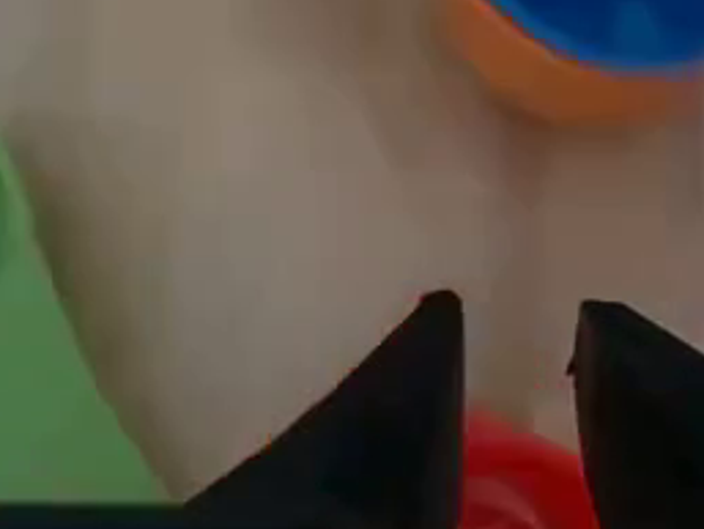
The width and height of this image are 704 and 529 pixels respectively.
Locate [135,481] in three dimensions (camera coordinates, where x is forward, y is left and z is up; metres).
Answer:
(0.210, 0.048, -0.048)

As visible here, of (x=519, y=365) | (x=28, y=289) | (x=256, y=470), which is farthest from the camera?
(x=519, y=365)

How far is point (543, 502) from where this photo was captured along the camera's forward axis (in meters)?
0.204

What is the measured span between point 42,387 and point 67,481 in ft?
0.070

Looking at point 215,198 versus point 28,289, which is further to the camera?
point 215,198

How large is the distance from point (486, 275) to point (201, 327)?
7.3 centimetres

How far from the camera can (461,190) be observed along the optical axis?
232 mm

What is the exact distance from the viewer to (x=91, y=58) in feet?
0.782

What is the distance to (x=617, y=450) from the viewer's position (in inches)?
3.40

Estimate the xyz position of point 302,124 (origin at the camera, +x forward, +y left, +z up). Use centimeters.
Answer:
(23.5, 1.2, 3.7)

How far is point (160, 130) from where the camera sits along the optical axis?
9.27 inches

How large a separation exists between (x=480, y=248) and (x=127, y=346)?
0.300ft

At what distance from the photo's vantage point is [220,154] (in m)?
0.234

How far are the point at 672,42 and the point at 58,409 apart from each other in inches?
6.46

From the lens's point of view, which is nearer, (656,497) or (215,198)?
(656,497)

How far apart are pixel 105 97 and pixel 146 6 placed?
0.089ft

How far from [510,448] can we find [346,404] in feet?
0.385

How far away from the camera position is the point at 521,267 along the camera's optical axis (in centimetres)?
22.9

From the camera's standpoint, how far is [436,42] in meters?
0.238

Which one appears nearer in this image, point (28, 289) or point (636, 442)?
point (636, 442)

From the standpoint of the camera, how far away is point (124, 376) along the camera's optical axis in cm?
22.7

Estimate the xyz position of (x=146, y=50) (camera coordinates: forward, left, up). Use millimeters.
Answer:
(239, 54, 57)

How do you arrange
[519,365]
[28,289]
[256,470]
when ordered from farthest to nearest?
1. [519,365]
2. [28,289]
3. [256,470]
